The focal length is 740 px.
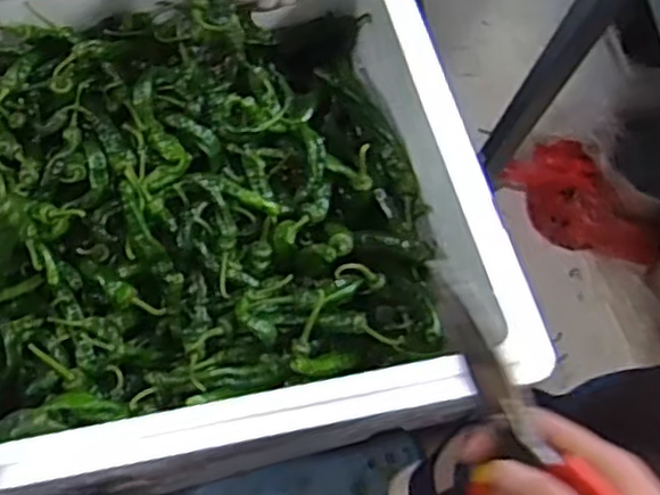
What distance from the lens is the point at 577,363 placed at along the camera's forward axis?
116.5cm

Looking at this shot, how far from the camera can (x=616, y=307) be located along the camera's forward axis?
46.90 inches

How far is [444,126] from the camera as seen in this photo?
0.641m

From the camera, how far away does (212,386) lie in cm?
61.9

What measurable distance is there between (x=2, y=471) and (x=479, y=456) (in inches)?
12.68

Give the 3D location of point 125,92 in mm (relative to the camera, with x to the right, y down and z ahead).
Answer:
(-191, -145, 662)

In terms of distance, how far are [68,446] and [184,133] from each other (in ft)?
0.949

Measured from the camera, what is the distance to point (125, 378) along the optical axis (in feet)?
2.143

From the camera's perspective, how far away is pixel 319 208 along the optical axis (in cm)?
69.1

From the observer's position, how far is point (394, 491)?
1039mm

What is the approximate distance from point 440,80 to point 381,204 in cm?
12.2

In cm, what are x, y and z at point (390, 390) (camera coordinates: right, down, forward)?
(3.7, 9.6, 54.5)

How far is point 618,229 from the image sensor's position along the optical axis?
1.151 m

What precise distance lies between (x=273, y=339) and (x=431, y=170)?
0.198 meters

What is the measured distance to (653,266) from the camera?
3.795 feet

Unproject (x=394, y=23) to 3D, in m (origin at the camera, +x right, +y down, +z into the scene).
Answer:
(0.056, -0.203, 0.668)

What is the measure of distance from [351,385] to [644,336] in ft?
2.482
